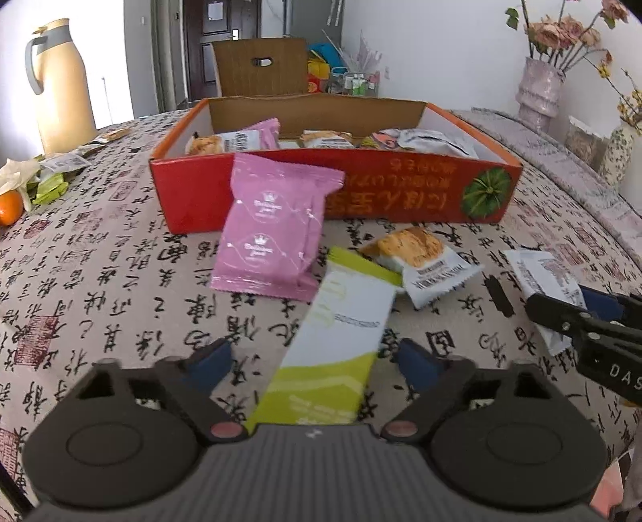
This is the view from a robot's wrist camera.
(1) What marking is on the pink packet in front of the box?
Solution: It has white crown designs with white lettering.
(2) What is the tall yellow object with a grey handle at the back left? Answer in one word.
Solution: Jug
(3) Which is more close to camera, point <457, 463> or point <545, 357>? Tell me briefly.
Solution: Point <457, 463>, by the look of it.
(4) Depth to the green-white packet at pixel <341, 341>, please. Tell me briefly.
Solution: About 5.7in from the camera.
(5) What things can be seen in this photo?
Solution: A cardboard box, several snack packets, a tall jug, vases of flowers and an orange fruit are on a cloth-covered table, with black gripper parts in front.
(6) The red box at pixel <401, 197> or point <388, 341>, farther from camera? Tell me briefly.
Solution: Probably the red box at pixel <401, 197>.
